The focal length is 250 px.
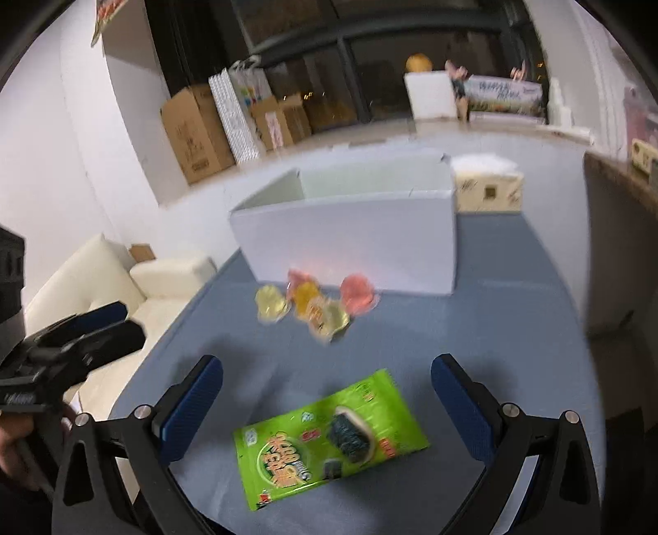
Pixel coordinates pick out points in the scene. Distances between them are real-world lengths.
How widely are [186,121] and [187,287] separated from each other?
667mm

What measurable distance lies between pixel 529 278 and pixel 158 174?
45.34 inches

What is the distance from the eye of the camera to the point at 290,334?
285mm

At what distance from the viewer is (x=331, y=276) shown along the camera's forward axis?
1.034 feet

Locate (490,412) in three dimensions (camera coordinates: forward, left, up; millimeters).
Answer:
(60, -53, -41)

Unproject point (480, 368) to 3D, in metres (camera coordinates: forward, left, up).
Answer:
(0.185, -0.138, -0.075)

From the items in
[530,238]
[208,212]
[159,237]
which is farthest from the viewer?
[159,237]

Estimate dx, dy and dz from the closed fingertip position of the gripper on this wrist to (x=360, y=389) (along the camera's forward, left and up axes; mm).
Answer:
(65, -28, -49)

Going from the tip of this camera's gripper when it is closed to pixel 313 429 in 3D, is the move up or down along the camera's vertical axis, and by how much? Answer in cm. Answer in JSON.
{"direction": "down", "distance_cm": 7.7}

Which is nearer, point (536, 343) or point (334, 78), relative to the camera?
point (536, 343)

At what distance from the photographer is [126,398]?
259 millimetres

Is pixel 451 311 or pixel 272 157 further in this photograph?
pixel 272 157

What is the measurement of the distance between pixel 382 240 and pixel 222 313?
9.82 inches

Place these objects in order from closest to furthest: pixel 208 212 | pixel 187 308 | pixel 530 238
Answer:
pixel 530 238 < pixel 187 308 < pixel 208 212

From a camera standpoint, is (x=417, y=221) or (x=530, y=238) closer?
(x=417, y=221)

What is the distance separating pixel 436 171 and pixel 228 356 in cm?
40.4

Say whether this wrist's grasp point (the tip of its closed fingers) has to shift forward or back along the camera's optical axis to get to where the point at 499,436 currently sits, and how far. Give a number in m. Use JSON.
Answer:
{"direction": "back", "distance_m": 0.077}

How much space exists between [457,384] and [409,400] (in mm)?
126

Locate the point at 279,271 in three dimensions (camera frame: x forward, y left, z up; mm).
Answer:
(352, 63, 18)

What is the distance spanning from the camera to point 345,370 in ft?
0.752

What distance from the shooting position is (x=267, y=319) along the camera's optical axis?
0.316 m

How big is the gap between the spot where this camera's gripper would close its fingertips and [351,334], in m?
0.135

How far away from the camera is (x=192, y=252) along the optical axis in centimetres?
92.5

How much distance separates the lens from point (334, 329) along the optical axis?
0.833 feet

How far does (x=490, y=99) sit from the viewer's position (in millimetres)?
504

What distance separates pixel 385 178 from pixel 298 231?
0.686 feet

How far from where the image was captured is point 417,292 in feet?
0.903
